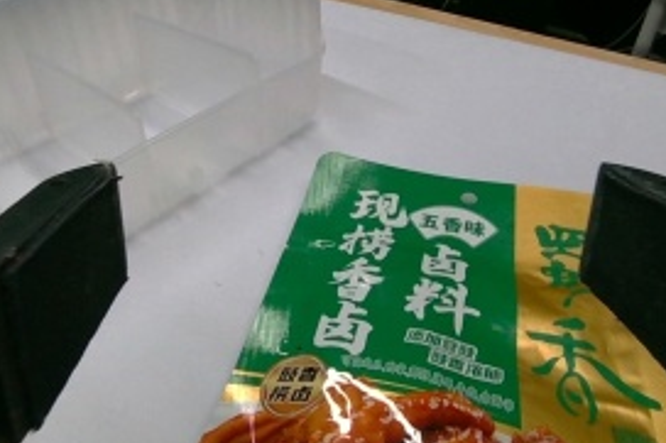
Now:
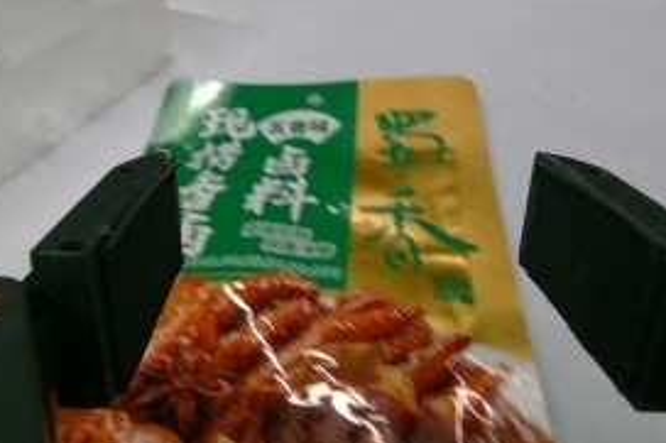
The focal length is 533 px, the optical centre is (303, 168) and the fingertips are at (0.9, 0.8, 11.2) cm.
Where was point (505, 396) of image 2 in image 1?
out of view
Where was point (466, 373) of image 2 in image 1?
out of view
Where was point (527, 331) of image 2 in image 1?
out of view
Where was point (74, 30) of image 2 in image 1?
[243, 91]
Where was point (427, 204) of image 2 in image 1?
[598, 341]
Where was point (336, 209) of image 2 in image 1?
[501, 328]
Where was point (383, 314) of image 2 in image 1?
out of view
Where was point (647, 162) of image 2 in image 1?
out of view
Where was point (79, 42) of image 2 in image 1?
[244, 102]
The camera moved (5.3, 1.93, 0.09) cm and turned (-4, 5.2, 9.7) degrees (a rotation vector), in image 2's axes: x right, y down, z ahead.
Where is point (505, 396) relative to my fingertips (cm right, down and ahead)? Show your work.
Match in image 1: out of view, so can't triangulate
Depth: about 15.5 cm
Right of the camera = (x - centre x) * depth / focal length = (505 - 303) * 15.5 / 533 = 5.9 cm
Down from the camera = (y - centre y) * depth / focal length = (396 - 168) * 15.5 / 533 = 6.6 cm
From the fingertips = (right, down, depth) - fingertips = (5.9, 6.6, 15.5) - (0.9, 0.8, 11.2) = (5.0, 5.8, 4.3) cm
Between the fingers? no
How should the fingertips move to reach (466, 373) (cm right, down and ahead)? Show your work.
Match in image 1: out of view, so can't triangulate
Depth: about 16.1 cm
Right of the camera = (x - centre x) * depth / focal length = (466 - 303) * 16.1 / 533 = 4.9 cm
Down from the camera = (y - centre y) * depth / focal length = (373 - 168) * 16.1 / 533 = 6.2 cm
From the fingertips = (right, down, depth) - fingertips = (4.9, 6.2, 16.1) - (0.9, 0.8, 11.2) = (4.0, 5.4, 4.9) cm
Between the fingers? no
